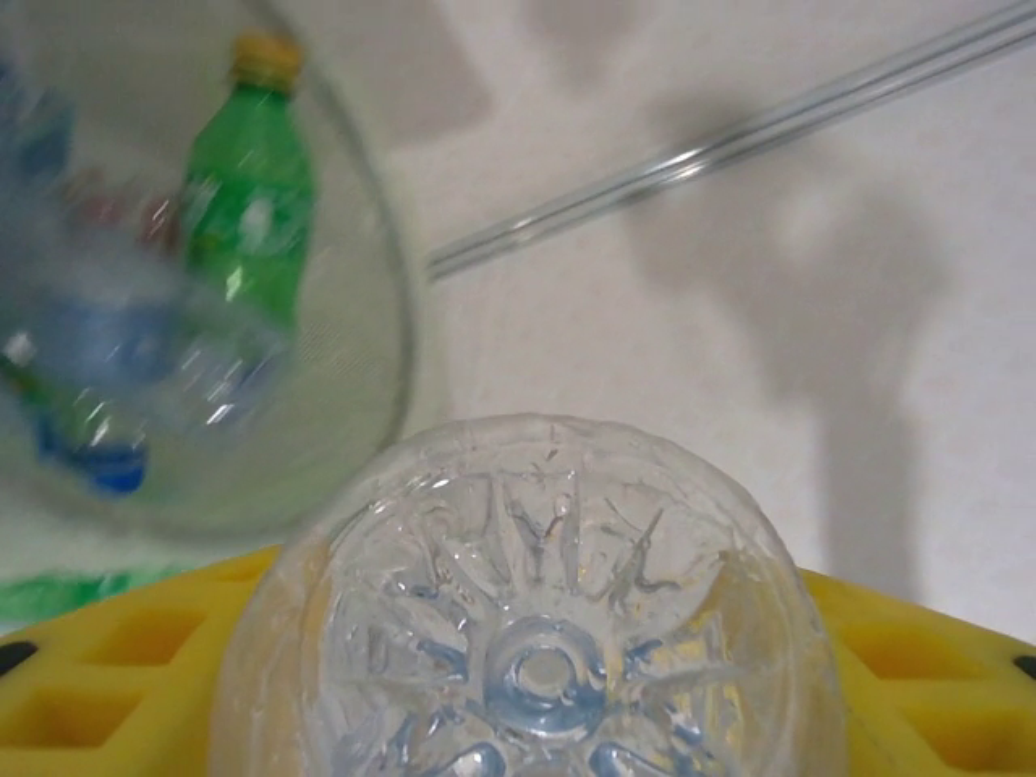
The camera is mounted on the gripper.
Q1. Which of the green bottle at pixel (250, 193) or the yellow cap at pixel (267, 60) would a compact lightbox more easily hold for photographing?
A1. The yellow cap.

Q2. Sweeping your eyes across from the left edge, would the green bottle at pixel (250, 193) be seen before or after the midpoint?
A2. Before.

